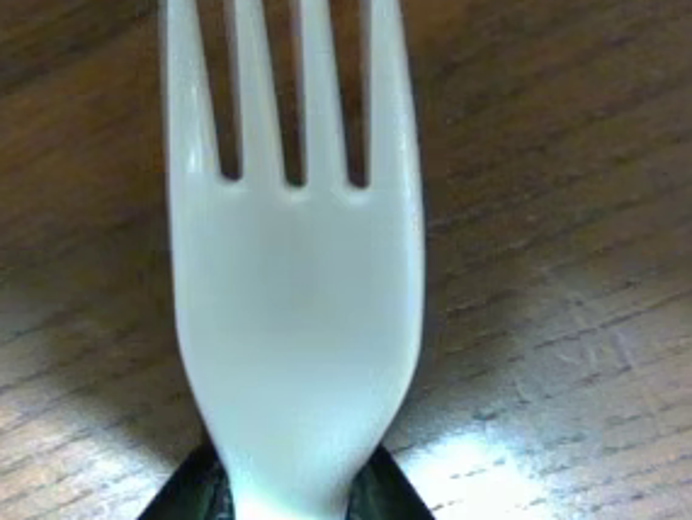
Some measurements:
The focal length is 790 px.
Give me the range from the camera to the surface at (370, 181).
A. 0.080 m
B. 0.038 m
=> A
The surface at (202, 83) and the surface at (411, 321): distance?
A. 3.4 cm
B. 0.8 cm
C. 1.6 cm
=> A
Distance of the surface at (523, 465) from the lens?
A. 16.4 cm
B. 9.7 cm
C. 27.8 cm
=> B
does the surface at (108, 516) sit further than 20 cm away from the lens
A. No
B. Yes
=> A
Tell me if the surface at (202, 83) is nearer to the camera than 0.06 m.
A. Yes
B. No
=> B
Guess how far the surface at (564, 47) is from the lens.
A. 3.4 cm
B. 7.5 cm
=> B
